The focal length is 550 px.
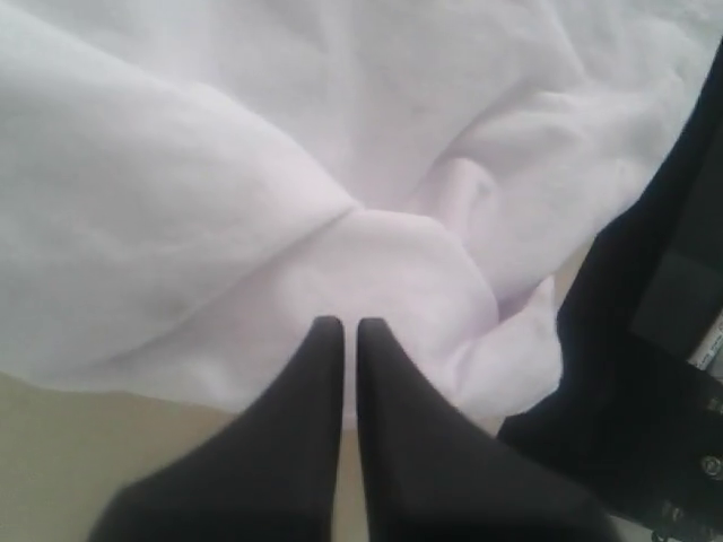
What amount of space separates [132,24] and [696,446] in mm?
264

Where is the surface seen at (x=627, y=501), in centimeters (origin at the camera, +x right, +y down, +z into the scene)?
(11.6, 11.1, 24.3)

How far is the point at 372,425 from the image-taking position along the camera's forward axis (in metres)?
0.083

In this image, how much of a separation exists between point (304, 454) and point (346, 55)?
0.125m

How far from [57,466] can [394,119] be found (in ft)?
0.436

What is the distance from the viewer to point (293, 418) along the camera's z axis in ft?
0.254

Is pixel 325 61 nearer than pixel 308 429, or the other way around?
pixel 308 429

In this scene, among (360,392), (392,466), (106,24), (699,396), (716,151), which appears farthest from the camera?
(716,151)

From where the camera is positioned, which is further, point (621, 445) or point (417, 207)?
point (621, 445)

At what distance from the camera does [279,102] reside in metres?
0.156

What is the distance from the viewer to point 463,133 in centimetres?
18.1

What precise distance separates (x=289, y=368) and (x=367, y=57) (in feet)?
0.348

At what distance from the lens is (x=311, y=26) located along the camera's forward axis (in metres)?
0.157

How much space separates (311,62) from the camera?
15.9cm

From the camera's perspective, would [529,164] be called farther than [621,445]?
No

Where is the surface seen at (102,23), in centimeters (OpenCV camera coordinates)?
(-6.1, -5.3, 13.2)

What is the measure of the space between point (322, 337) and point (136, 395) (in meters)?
0.071

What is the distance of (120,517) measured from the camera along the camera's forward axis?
50 millimetres

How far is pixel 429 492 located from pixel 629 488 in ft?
0.763

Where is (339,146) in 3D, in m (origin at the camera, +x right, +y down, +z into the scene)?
(-0.006, -0.030, 0.167)

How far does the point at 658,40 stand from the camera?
8.47 inches

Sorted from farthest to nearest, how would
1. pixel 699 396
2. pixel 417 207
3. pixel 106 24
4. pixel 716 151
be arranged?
pixel 716 151 > pixel 699 396 > pixel 417 207 > pixel 106 24

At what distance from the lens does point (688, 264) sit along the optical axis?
0.399 meters
